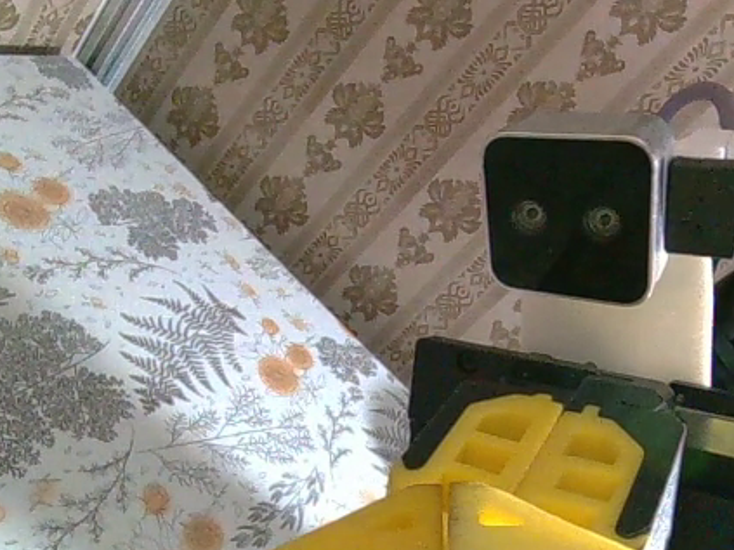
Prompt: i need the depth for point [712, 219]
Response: About 14.4cm from the camera.

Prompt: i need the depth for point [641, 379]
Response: About 16.7cm from the camera.

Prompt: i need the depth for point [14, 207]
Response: About 54.3cm from the camera.

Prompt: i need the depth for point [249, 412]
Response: About 55.0cm from the camera.

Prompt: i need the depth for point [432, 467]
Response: About 13.4cm from the camera.

